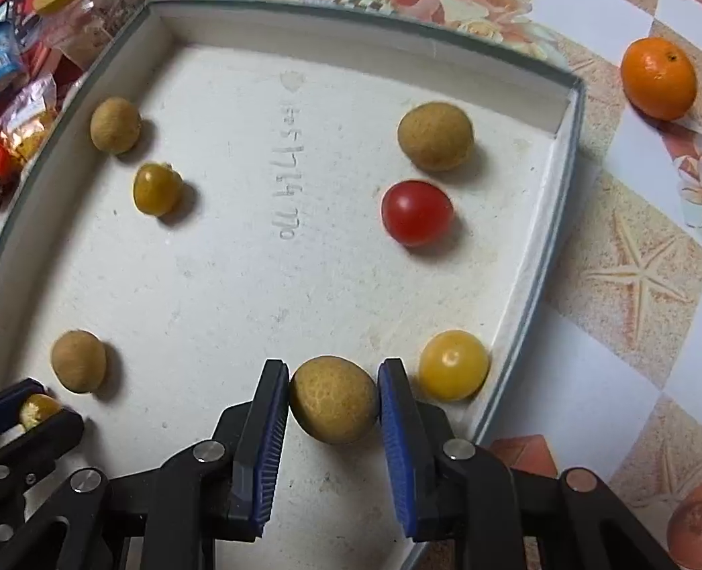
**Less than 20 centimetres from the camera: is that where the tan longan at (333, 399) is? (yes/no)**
yes

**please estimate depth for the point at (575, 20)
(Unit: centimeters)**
It's roughly 15.8 centimetres from the lens.

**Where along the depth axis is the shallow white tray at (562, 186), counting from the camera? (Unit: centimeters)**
Approximately 11.1 centimetres.

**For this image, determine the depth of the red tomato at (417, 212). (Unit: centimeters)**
12.7 centimetres.

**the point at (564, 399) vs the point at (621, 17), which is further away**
The point at (621, 17), it's more distant.

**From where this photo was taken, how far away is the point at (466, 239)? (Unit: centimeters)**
14.3 centimetres from the camera.

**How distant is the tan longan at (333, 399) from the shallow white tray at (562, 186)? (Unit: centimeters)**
Estimated: 9.2 centimetres.

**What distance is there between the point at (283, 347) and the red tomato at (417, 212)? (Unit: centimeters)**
approx 6.5 centimetres

